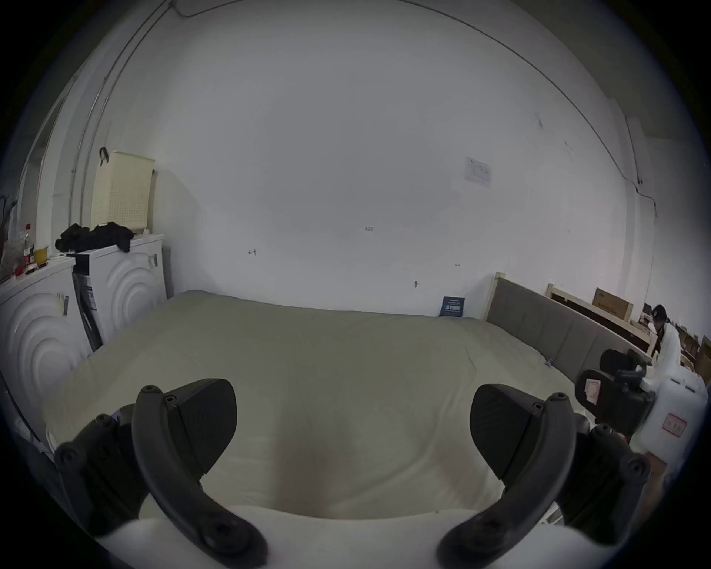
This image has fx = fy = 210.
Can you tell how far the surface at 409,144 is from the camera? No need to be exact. 1008 mm
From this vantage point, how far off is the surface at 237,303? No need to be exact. 1009 mm
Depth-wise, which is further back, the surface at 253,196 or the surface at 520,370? The surface at 253,196
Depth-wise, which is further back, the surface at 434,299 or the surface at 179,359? The surface at 434,299
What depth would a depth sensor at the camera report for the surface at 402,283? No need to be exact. 1242 mm
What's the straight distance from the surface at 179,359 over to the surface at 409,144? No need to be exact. 1467 mm
